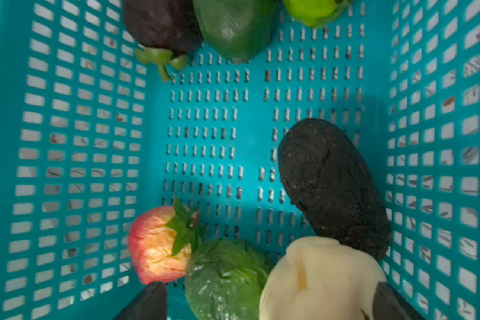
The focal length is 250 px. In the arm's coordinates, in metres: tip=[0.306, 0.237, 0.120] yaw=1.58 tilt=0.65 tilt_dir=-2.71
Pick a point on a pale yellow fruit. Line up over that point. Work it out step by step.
Pale yellow fruit: at (318, 297)
Where the gripper would land: (280, 278)
Error right in the image ~ 0.017 m
Error up in the image ~ -0.004 m
Image right, in the arm's axes = (cos(yaw), sin(yaw)) = (cos(1.58), sin(1.58)) = (-0.009, 1.000)
Image up, in the arm's axes = (-sin(yaw), cos(yaw)) = (-1.000, -0.009)
Move = error right * image right + error up * image up = 0.017 * (-0.009, 1.000) + (-0.004) * (-1.000, -0.009) = (0.004, 0.017) m
Goal = tip + move = (0.306, 0.237) + (0.004, 0.017) = (0.310, 0.254) m
Length of the move = sqrt(0.004**2 + 0.017**2) = 0.017 m
Lined up to begin with (within 0.02 m)? 0.017 < 0.02, so yes
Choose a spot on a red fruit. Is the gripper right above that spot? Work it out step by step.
Red fruit: at (157, 243)
Where the gripper would land: (280, 278)
Error right in the image ~ -0.096 m
Error up in the image ~ 0.003 m
Image right, in the arm's axes = (cos(yaw), sin(yaw)) = (cos(1.58), sin(1.58)) = (-0.009, 1.000)
Image up, in the arm's axes = (-sin(yaw), cos(yaw)) = (-1.000, -0.009)
Move = error right * image right + error up * image up = -0.096 * (-0.009, 1.000) + 0.003 * (-1.000, -0.009) = (-0.002, -0.096) m
Goal = tip + move = (0.306, 0.237) + (-0.002, -0.096) = (0.304, 0.141) m
Length of the move = sqrt((-0.002)**2 + (-0.096)**2) = 0.096 m
Lined up (within 0.02 m)? 0.096 >= 0.02, so no
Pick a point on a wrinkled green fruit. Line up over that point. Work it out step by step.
Wrinkled green fruit: at (225, 293)
Where the gripper would land: (280, 278)
Error right in the image ~ -0.038 m
Error up in the image ~ -0.019 m
Image right, in the arm's axes = (cos(yaw), sin(yaw)) = (cos(1.58), sin(1.58)) = (-0.009, 1.000)
Image up, in the arm's axes = (-sin(yaw), cos(yaw)) = (-1.000, -0.009)
Move = error right * image right + error up * image up = -0.038 * (-0.009, 1.000) + (-0.019) * (-1.000, -0.009) = (0.019, -0.038) m
Goal = tip + move = (0.306, 0.237) + (0.019, -0.038) = (0.325, 0.199) m
Length of the move = sqrt(0.019**2 + (-0.038)**2) = 0.042 m
Lined up to begin with (within 0.02 m)? 0.042 >= 0.02, so no
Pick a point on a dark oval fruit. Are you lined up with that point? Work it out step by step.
Dark oval fruit: at (333, 185)
Where the gripper would land: (280, 278)
Error right in the image ~ 0.023 m
Error up in the image ~ 0.039 m
Image right, in the arm's axes = (cos(yaw), sin(yaw)) = (cos(1.58), sin(1.58)) = (-0.009, 1.000)
Image up, in the arm's axes = (-sin(yaw), cos(yaw)) = (-1.000, -0.009)
Move = error right * image right + error up * image up = 0.023 * (-0.009, 1.000) + 0.039 * (-1.000, -0.009) = (-0.039, 0.023) m
Goal = tip + move = (0.306, 0.237) + (-0.039, 0.023) = (0.267, 0.260) m
Length of the move = sqrt((-0.039)**2 + 0.023**2) = 0.045 m
Lined up (within 0.02 m)? 0.045 >= 0.02, so no
